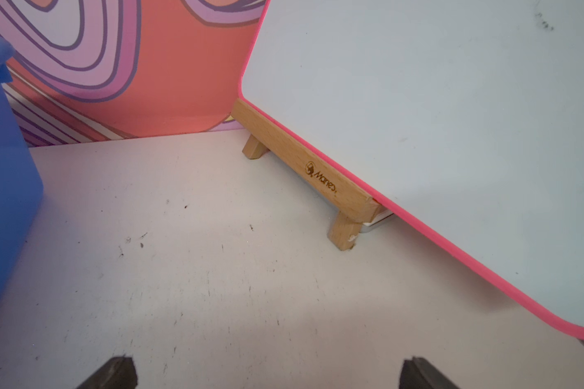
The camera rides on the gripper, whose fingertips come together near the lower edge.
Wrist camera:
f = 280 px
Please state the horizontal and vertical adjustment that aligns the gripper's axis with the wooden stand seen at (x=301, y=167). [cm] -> You'd go 2.3 cm to the right and 1.5 cm up.
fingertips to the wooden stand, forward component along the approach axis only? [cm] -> Estimated 17.5 cm.
